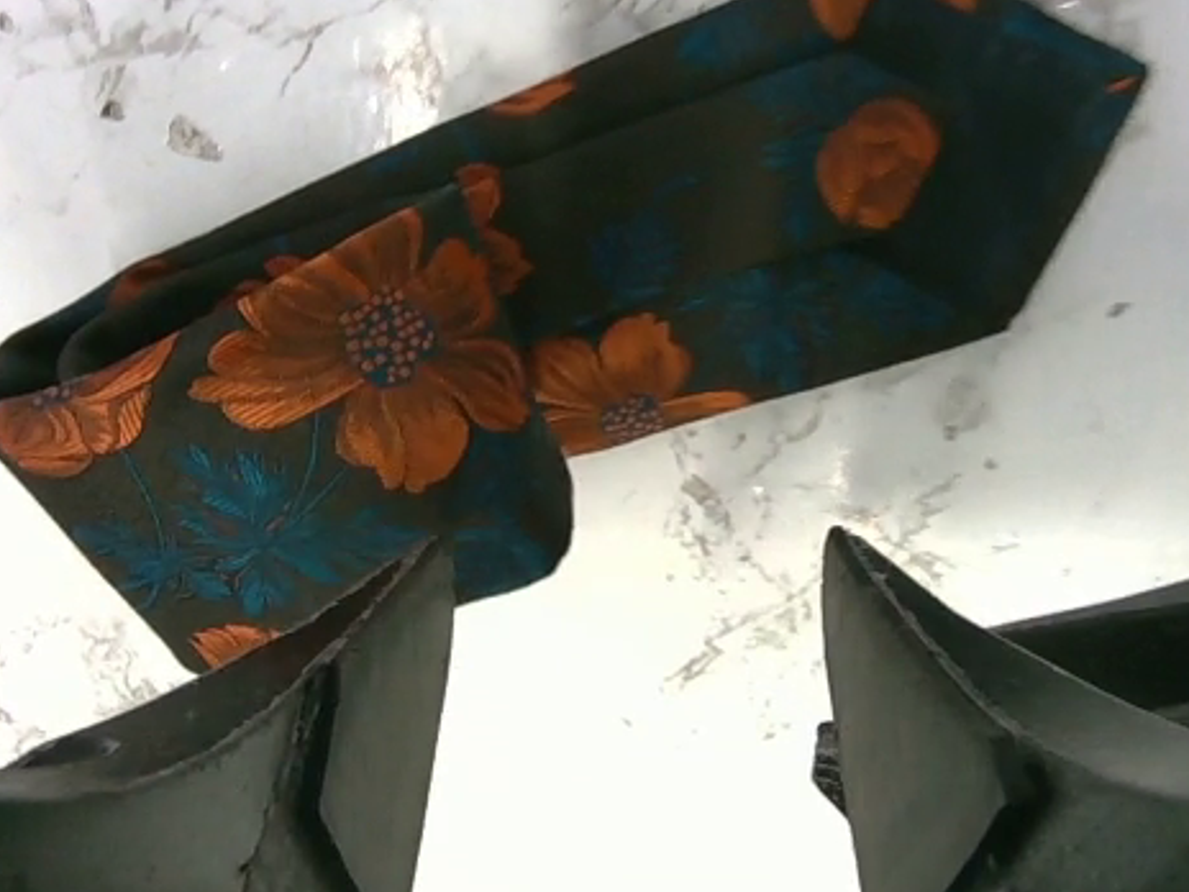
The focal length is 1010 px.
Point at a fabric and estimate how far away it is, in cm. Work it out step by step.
Pixel: (813, 188)
Endpoints: (74, 541), (1133, 59)
Size in pixels = √((1133 − 74)² + (541 − 59)²) = 1164 px
True size ≈ 20.7 cm
Depth = focal length × true size ÷ size in pixels = 1010 × 20.7 ÷ 1164 = 18.0 cm
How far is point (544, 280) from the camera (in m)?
0.193
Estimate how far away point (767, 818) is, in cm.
26.3
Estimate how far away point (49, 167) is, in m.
0.196
